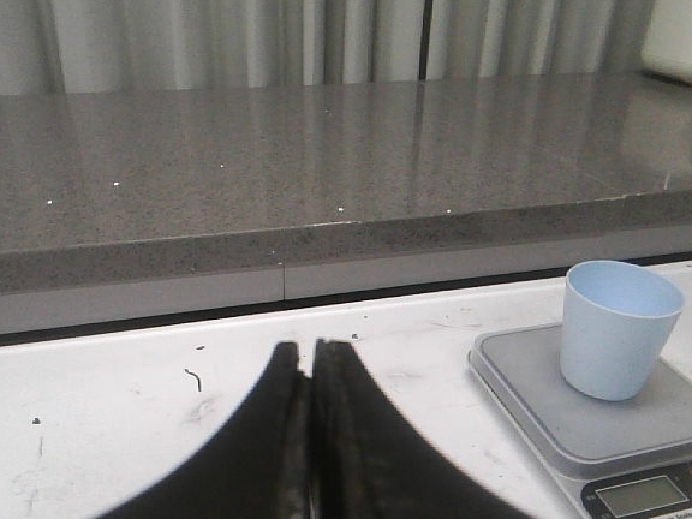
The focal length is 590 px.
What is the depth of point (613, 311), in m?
0.391
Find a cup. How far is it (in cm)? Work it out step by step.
Position in the image: (616, 327)
Edges: (613, 402), (628, 263)
Size in the image = √((628 − 613)² + (402 − 263)²) = 140 px
True size ≈ 10.2 cm
Depth = focal length × true size ÷ size in the image = 590 × 10.2 ÷ 140 = 43.0 cm
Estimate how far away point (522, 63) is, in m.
1.264
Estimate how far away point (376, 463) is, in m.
0.075
